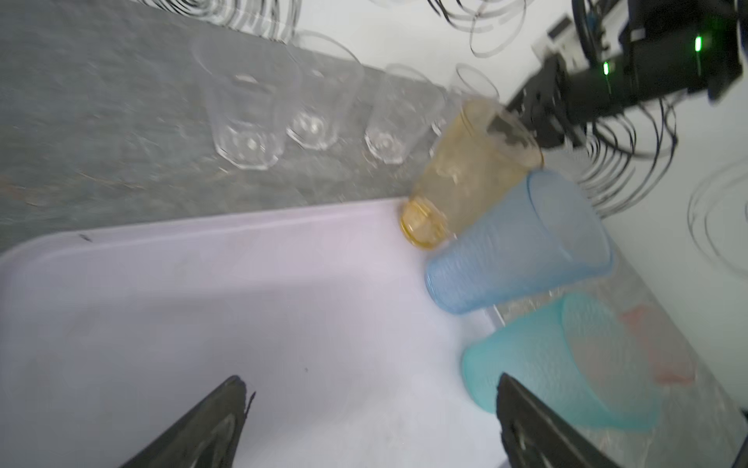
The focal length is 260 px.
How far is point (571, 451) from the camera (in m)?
0.061
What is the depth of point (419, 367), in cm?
24.1
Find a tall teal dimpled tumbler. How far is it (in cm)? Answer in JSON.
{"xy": [567, 350], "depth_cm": 17.0}
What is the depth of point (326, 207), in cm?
28.1
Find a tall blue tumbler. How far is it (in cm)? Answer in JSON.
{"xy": [536, 244], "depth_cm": 17.4}
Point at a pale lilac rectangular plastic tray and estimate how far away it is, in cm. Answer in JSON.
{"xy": [286, 298], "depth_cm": 22.5}
